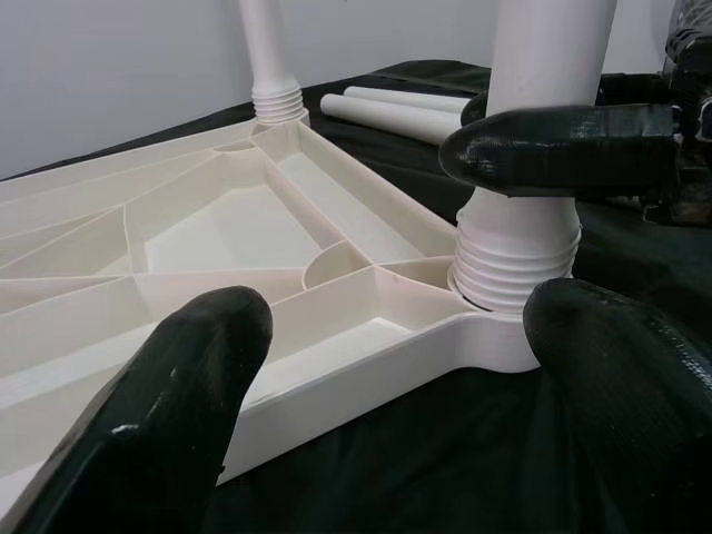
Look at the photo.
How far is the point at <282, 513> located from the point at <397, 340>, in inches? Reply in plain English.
The point at <397, 340> lies at a distance from the point at <282, 513> of about 2.7 in.
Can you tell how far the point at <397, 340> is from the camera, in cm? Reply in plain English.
The distance between the lens and the point at <397, 340> is 15.9 cm.
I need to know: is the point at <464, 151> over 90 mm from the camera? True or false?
True
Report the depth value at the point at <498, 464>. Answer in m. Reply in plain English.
From where the picture was taken, the point at <498, 464> is about 0.154 m away.
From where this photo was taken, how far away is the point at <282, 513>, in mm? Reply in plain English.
The point at <282, 513> sits 149 mm from the camera.
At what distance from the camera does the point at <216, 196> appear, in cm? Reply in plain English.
Looking through the camera, the point at <216, 196> is about 34.3 cm away.
